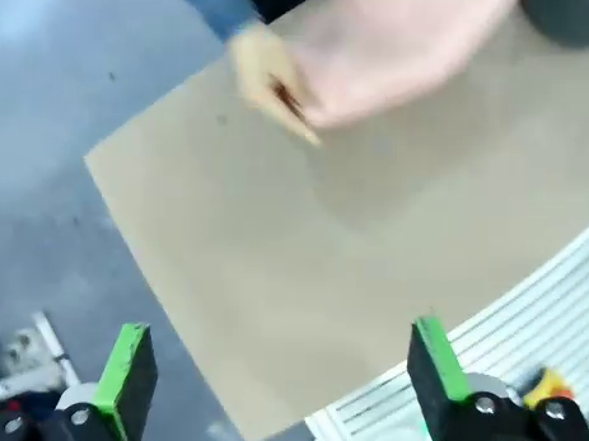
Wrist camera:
distance camera the towel near (400,19)
Use a full sentence.
From the viewpoint of this photo, the towel near (400,19) is 56.9 cm away.
What's the camera depth reading for pixel (543,245)? Use a full sentence.
The camera depth at pixel (543,245) is 68.8 cm.
Along the viewing direction, how far away is pixel (125,109)? Use a full sentence.
The z-distance from the camera to pixel (125,109) is 173.5 cm.
For the log: distance between pixel (125,109) and the towel near (400,19)? Use a full sentence.
The vector from pixel (125,109) to the towel near (400,19) has a length of 143.8 cm.
As seen in the photo, which lies farther from the camera: pixel (256,37) or pixel (290,301)? Use a full sentence.
Given pixel (256,37) and pixel (290,301), the farther one from the lens is pixel (290,301).
What depth would a depth sensor at the camera report for pixel (70,62)? Use a full sentence.
From the lens, pixel (70,62) is about 178.8 cm away.
What depth does the camera see pixel (40,341) at? Use a full sentence.
The camera is separated from pixel (40,341) by 165.0 cm.
